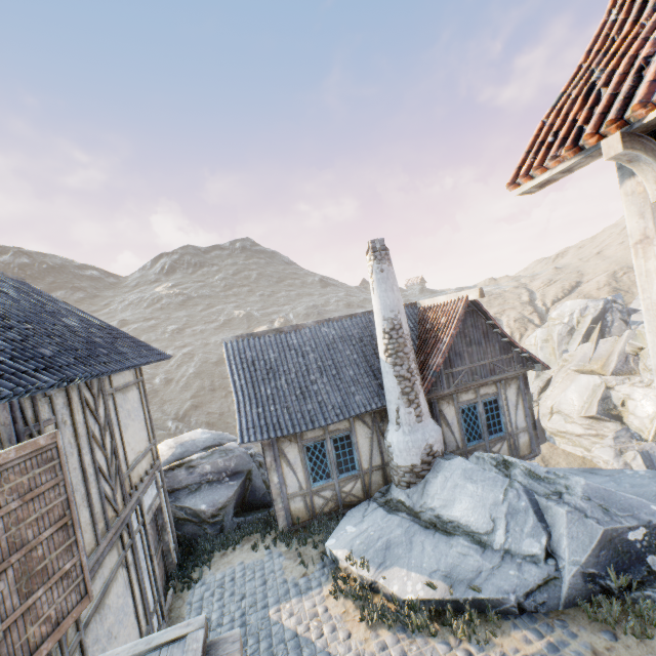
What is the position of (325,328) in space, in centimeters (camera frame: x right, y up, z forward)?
(-10, -2, 1222)

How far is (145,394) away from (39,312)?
3248 mm

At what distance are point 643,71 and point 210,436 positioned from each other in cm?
1379

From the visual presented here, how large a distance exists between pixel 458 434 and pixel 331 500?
457 cm

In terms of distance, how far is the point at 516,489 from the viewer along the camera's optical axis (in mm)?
7484

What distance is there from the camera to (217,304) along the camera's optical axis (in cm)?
7881

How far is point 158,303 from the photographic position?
3039 inches

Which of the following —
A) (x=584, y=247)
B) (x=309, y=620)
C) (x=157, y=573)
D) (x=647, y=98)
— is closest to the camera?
(x=647, y=98)

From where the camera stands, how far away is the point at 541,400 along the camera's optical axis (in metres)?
31.5

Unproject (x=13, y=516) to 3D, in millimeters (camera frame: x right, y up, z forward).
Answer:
(-3261, -1952, 3404)

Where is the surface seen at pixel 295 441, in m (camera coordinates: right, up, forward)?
(-0.98, -3.43, 9.93)

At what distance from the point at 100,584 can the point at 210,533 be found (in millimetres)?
5435

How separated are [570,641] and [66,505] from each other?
7960mm

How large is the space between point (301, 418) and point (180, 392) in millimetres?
35959

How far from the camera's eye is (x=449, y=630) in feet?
19.7

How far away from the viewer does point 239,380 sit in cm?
1046

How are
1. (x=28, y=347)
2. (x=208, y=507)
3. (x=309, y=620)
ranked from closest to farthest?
(x=28, y=347) → (x=309, y=620) → (x=208, y=507)

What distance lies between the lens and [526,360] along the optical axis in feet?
36.9

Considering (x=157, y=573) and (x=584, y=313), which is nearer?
(x=157, y=573)

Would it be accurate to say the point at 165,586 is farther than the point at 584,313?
No

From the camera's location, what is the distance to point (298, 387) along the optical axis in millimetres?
10430

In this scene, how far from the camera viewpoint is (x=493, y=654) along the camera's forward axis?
5.46m

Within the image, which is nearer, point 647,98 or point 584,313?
point 647,98
